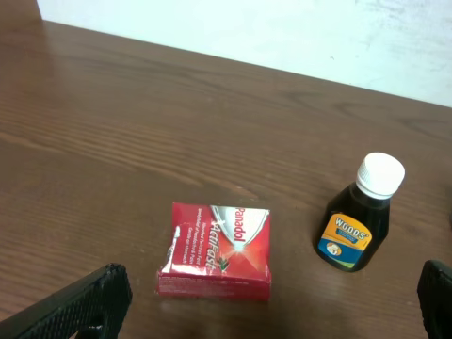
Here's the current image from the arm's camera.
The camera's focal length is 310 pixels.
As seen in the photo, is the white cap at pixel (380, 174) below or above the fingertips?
Above
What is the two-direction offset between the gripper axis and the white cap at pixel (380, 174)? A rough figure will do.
Right 3 in and down 1 in
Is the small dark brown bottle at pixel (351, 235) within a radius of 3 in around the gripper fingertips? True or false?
False
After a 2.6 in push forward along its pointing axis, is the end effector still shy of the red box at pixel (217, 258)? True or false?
True
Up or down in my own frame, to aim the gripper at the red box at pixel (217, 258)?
Down
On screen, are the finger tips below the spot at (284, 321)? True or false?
False
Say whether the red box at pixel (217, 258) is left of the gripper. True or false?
True
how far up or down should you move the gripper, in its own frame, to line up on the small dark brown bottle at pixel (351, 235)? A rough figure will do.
Down 3 in
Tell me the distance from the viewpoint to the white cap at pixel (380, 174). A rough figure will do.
8 in
